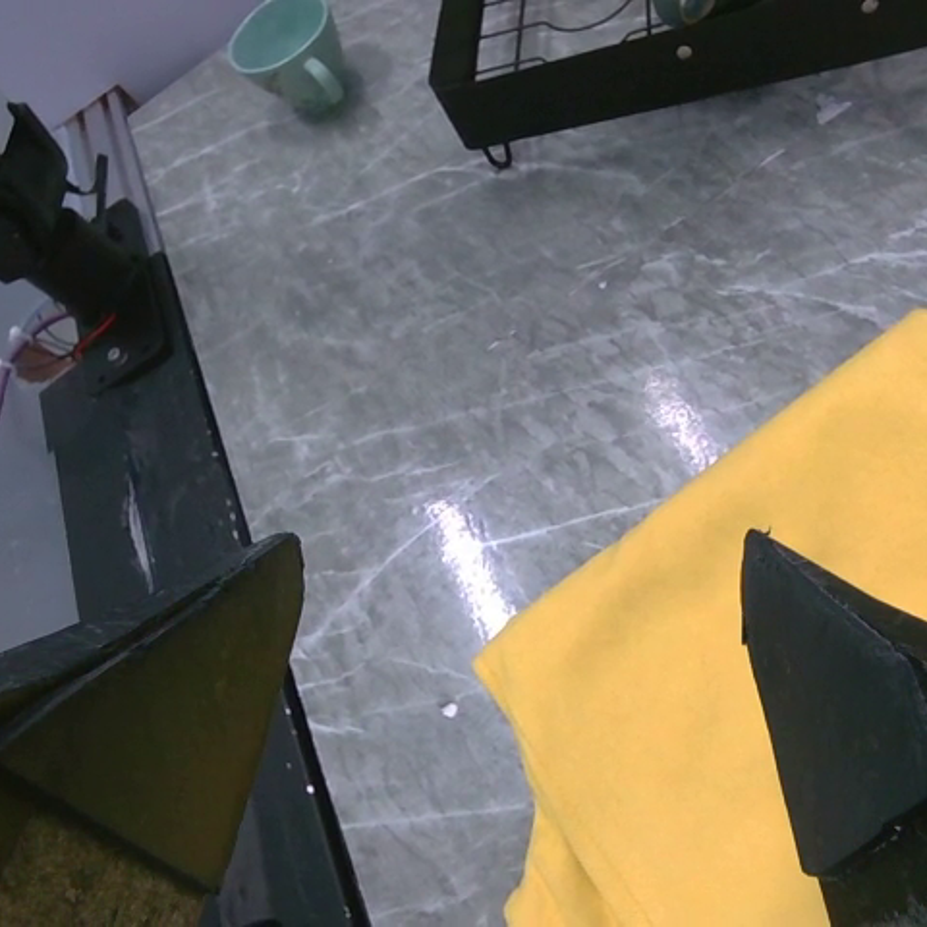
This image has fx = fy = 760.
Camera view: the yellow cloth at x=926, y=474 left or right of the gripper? Right, as far as I can tell.
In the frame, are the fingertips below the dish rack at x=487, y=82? Yes.
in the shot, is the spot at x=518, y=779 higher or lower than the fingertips In the shot, the spot at x=518, y=779 appears lower than the fingertips.
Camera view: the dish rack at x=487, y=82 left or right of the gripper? Left, as far as I can tell.
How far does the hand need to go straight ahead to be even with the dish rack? Still 36.7 centimetres.
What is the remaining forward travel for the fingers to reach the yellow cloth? Approximately 10.6 centimetres.
